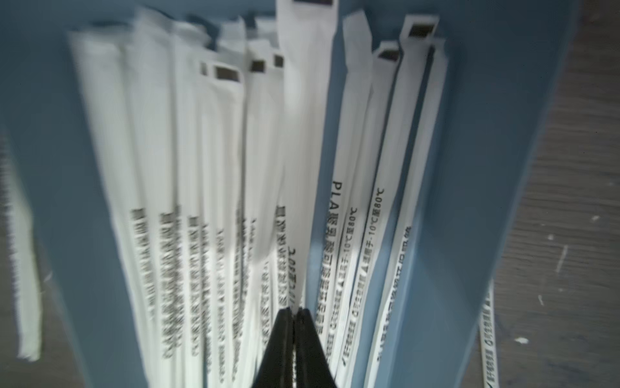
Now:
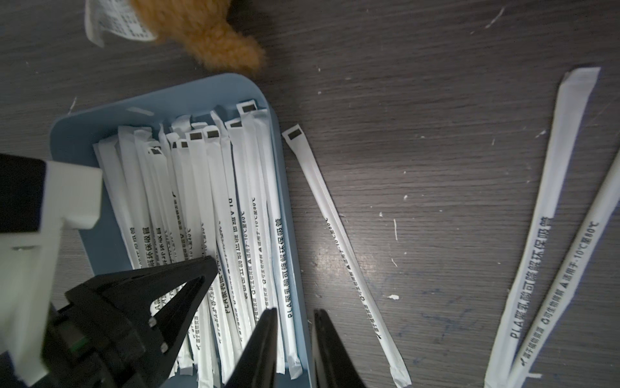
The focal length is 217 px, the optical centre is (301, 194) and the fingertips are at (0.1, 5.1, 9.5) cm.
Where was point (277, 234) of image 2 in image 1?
[401, 249]
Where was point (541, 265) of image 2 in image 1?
out of view
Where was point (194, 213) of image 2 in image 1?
[267, 197]
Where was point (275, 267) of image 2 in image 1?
[379, 295]
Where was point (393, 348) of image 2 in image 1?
out of view
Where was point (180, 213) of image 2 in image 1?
[243, 196]
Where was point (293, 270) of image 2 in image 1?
[404, 302]
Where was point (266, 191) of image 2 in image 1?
[405, 182]
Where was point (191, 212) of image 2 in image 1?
[262, 195]
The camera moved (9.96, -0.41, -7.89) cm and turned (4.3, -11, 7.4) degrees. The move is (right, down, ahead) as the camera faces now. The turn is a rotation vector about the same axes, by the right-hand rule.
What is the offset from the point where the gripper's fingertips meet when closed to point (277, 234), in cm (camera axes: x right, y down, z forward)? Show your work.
Match in image 1: (401, 249)
Lens distortion: small
Without the rotation = (401, 249) rotated by (-4.3, 11, -7.4) degrees = (469, 256)
Parallax in x = 469 − 277 = 192 px
Pixels from centre = 469 − 301 = 168 px
Depth = (focal length × move right − pixels from centre × move ahead) / parallax = (217 × 9.96 − 168 × (-7.89)) / 192 = (2161.32 − (-1325.52)) / 192 = 3486.84 / 192 = 18.2 cm
Right of the camera ≈ -2.0 cm
Down from the camera ≈ 3.1 cm
Offset = (right, down, depth) − fingertips = (-2.0, 3.1, 18.2) − (0.1, 5.1, 9.5) = (-2.1, -2.0, 8.7) cm
Is that point where the fingertips would close? no
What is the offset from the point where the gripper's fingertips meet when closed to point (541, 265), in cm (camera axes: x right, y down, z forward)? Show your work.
Match in image 1: out of view, so can't triangulate
Estimated depth ≈ 15.2 cm
Right of the camera ≈ 16.9 cm
Down from the camera ≈ 4.6 cm
Offset = (right, down, depth) − fingertips = (16.9, 4.6, 15.2) − (0.1, 5.1, 9.5) = (16.8, -0.5, 5.7) cm
Is that point where the fingertips would close? no
